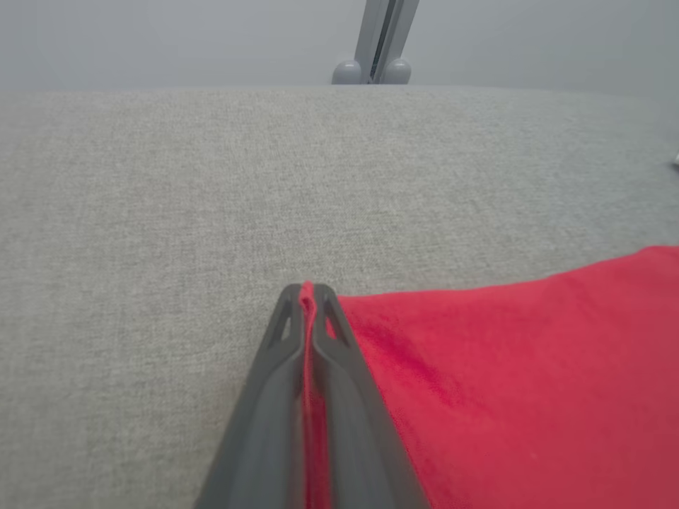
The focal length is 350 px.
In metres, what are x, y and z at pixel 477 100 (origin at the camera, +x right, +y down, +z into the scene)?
(0.095, -0.107, 0.246)

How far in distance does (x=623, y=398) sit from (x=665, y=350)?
0.031 metres

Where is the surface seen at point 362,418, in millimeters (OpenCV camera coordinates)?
(4, 30, 64)

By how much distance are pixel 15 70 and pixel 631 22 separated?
2.829 feet

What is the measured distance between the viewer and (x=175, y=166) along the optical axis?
0.156m

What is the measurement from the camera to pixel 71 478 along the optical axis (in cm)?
8.3

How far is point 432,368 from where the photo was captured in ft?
0.372

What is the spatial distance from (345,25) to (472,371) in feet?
1.536

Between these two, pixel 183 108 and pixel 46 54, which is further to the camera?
pixel 46 54

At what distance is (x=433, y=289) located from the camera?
0.135m

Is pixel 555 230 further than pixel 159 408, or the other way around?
pixel 555 230

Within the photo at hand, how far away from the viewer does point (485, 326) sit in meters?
0.125

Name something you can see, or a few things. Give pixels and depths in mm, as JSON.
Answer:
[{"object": "grey tabletop", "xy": [73, 247], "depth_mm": 122}]

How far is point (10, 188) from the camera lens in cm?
13.4

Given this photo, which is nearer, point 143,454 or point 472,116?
point 143,454

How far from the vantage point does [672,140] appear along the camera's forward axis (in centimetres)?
25.3

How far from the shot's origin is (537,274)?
0.147 m

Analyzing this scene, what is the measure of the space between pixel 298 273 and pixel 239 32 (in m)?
0.419
